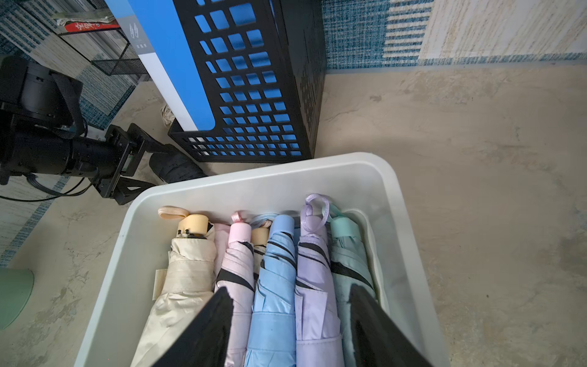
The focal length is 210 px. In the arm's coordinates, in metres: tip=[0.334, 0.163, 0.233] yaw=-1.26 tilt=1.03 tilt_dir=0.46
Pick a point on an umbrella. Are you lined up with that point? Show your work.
Umbrella: pixel (272, 335)
Going straight down, the gripper lands at: (320, 308)
Error right in the picture ≈ -0.046 m
Error up in the picture ≈ -0.020 m
Picture right, in the arm's axes = (cos(yaw), sin(yaw)) = (cos(-1.26), sin(-1.26)) = (0.306, -0.952)
Picture up, in the arm's axes = (-sin(yaw), cos(yaw)) = (0.952, 0.306)
Move = error right · picture right + error up · picture up = -0.046 · (0.306, -0.952) + (-0.020) · (0.952, 0.306) = (-0.033, 0.038) m
New position = tip + move = (0.334, 0.163) + (-0.033, 0.038) = (0.301, 0.201) m
Distance to move = √((-0.033)² + 0.038²) = 0.050 m
Lined up (within 0.02 m)? 0.050 ≥ 0.02, so no
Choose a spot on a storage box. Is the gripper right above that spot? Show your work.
Storage box: pixel (355, 179)
Going straight down, the gripper lands at: (320, 308)
Error right in the picture ≈ 0.047 m
Error up in the picture ≈ 0.109 m
Picture right, in the arm's axes = (cos(yaw), sin(yaw)) = (cos(-1.26), sin(-1.26)) = (0.306, -0.952)
Picture up, in the arm's axes = (-sin(yaw), cos(yaw)) = (0.952, 0.306)
Move = error right · picture right + error up · picture up = 0.047 · (0.306, -0.952) + 0.109 · (0.952, 0.306) = (0.118, -0.011) m
New position = tip + move = (0.334, 0.163) + (0.118, -0.011) = (0.452, 0.152) m
Distance to move = √(0.118² + (-0.011)²) = 0.119 m
Lined up (within 0.02 m)? 0.119 ≥ 0.02, so no
